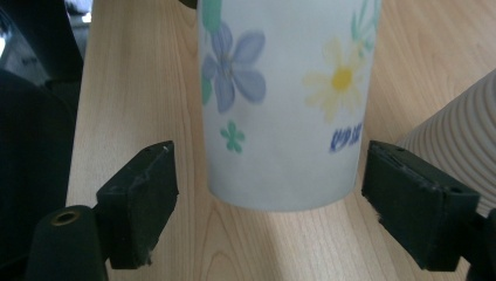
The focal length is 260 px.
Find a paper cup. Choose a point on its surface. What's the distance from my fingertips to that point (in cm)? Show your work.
Where the fingertips would meet: at (267, 155), depth ≈ 11.2 cm
Paper cup: at (287, 49), depth ≈ 7.9 cm
Ahead = object depth - fingertip depth = 7.9 - 11.2 = -3.3 cm
Right of the fingertips ≈ 0.3 cm
Down from the fingertips ≈ -3.5 cm
Total distance = √(ahead² + right² + down²) = √((-3.3)² + 0.3² + (-3.5)²) = 4.8 cm
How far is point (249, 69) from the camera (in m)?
0.082
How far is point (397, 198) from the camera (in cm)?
7.7
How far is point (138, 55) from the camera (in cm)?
23.6
